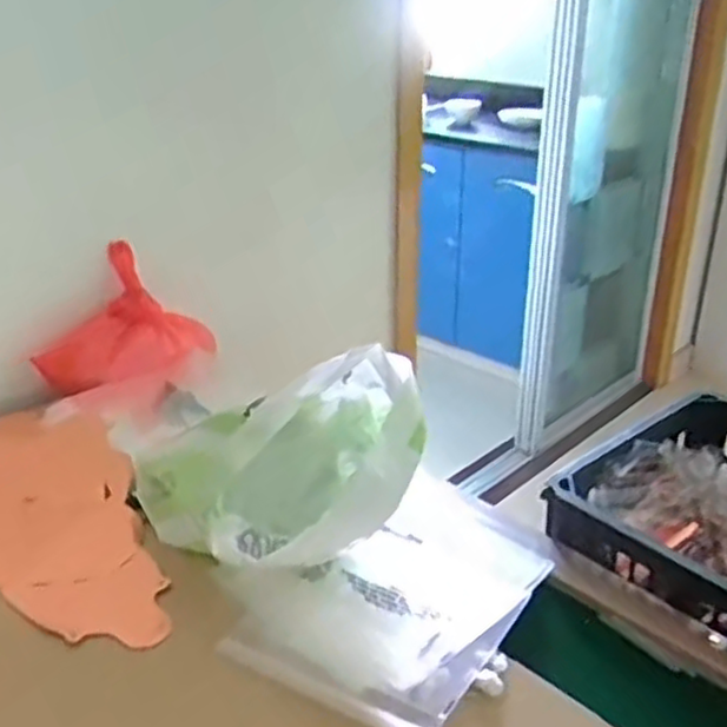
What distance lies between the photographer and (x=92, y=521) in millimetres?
849

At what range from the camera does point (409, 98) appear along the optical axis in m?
1.503

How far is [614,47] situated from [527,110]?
0.956ft

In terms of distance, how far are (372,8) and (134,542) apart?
41.82 inches

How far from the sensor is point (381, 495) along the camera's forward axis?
0.763 meters

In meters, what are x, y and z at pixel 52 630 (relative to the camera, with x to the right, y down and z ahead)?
(-0.266, 0.228, 0.711)

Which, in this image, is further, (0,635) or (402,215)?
(402,215)

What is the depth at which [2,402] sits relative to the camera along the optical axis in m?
1.020

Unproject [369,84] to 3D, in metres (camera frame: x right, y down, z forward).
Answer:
(0.011, -0.513, 1.530)

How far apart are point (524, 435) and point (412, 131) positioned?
58.72 inches

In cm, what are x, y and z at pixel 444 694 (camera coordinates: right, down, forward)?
(6.3, 25.6, 64.4)

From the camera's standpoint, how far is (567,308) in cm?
255.1

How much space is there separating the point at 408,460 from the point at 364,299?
0.935 metres

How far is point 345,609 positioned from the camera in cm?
72.9

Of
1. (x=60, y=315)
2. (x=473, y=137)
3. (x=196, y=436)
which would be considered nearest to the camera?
(x=196, y=436)

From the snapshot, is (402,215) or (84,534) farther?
(402,215)

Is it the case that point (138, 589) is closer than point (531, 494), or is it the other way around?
point (138, 589)

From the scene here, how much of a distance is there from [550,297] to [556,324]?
0.104m

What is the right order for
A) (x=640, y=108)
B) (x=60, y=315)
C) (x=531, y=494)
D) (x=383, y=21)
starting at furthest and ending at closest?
(x=640, y=108)
(x=383, y=21)
(x=60, y=315)
(x=531, y=494)

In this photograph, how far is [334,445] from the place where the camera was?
90.7cm

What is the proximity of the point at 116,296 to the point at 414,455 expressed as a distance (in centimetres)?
52.8

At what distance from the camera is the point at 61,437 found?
0.972 m

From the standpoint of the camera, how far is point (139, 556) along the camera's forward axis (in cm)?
80.5
